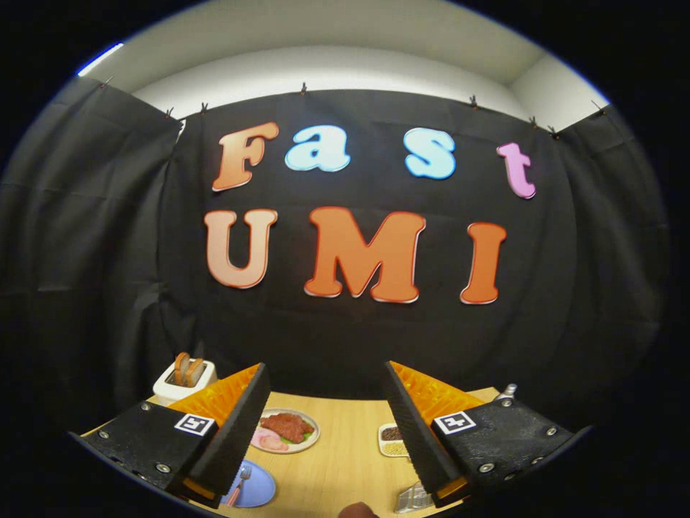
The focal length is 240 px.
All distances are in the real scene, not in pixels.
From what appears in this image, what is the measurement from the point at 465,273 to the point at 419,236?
18.3 cm

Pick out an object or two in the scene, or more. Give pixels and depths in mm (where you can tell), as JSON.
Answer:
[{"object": "toaster", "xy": [186, 375], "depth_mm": 355}, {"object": "white ceiling", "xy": [322, 22]}, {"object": "blue plate", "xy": [256, 487]}]

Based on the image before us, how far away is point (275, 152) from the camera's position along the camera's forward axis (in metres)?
0.648

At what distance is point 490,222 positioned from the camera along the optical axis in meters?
0.604

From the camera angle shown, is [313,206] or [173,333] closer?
[313,206]

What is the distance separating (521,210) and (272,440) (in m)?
0.985

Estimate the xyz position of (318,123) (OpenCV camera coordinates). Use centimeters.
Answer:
(-7.5, -49.5, 63.5)

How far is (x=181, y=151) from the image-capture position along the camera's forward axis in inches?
27.43

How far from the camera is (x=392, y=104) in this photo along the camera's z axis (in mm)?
612

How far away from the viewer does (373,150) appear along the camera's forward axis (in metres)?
0.620

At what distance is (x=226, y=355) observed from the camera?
715mm

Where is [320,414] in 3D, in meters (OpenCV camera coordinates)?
(-0.056, 0.465, 0.493)

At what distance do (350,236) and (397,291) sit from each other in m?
0.209

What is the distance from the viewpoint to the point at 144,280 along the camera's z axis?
2.236ft

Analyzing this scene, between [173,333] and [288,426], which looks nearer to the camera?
[288,426]

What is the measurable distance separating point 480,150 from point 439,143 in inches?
5.88

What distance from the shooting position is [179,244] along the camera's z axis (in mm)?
720

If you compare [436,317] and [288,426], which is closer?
[288,426]
